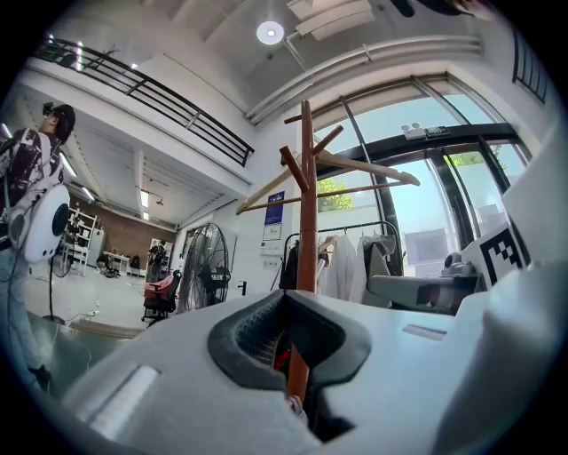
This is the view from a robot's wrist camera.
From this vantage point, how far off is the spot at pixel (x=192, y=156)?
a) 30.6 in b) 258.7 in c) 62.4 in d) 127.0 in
c

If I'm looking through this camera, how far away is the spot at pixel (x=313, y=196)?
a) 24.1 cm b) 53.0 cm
a

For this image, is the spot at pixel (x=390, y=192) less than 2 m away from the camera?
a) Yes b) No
a

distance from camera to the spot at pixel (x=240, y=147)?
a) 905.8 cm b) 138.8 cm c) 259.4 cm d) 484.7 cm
c

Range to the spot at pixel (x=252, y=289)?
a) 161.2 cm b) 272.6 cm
a

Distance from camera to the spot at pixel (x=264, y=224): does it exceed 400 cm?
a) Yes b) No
b

